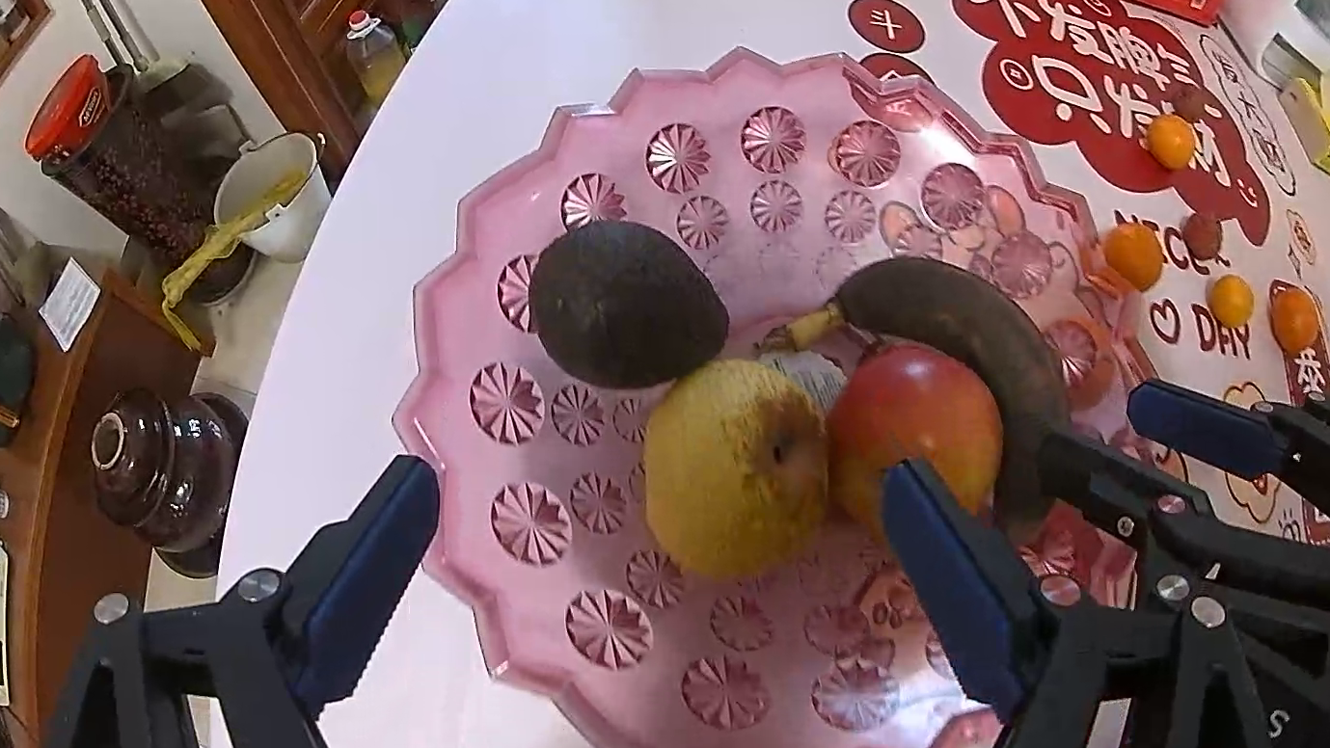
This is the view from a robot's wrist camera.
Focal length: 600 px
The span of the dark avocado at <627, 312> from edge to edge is fifty-eight millimetres.
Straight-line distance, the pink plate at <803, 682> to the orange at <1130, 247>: two hundred seventy-three millimetres.
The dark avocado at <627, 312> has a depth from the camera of one hundred eighty-nine millimetres.
